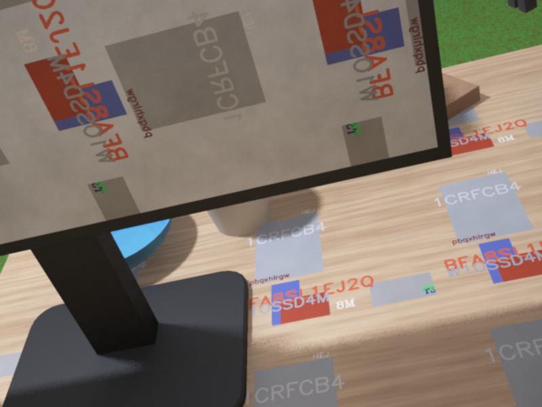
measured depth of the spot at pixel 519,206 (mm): 629
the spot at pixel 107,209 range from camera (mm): 495
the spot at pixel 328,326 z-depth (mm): 575
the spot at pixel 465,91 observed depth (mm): 768
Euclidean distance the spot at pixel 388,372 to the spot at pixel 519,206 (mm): 217
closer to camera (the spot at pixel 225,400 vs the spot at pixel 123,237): spot at pixel 225,400
